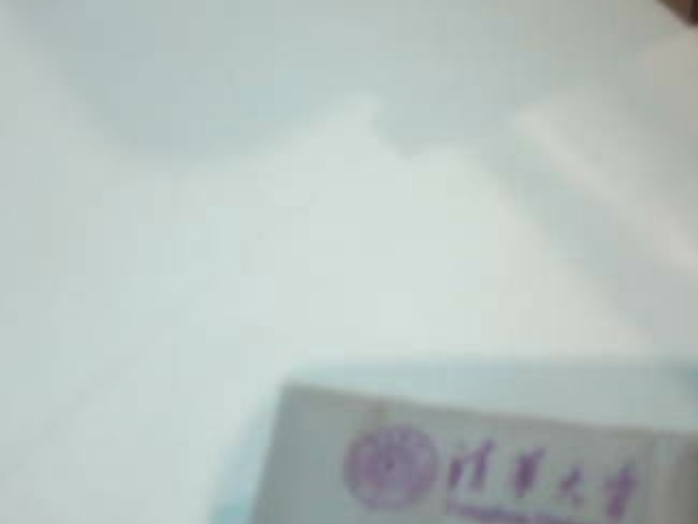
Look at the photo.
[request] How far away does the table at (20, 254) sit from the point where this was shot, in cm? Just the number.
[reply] 17.0
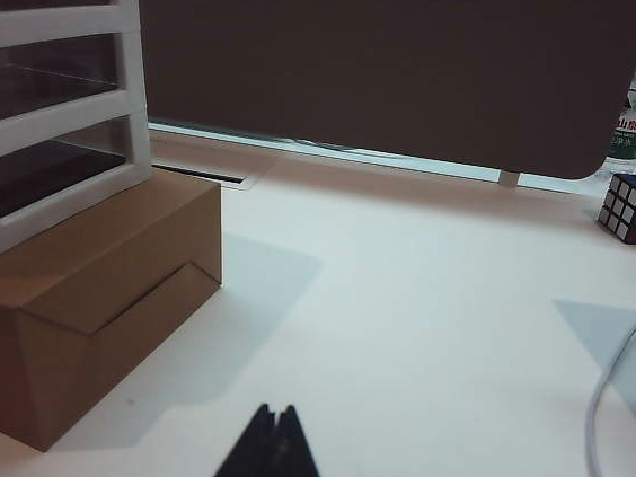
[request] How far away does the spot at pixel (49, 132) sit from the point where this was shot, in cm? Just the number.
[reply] 28.1
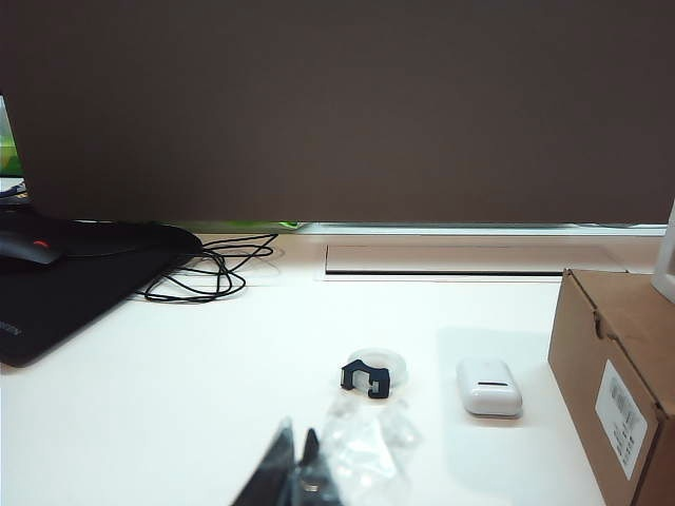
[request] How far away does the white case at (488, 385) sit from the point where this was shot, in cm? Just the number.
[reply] 35.7
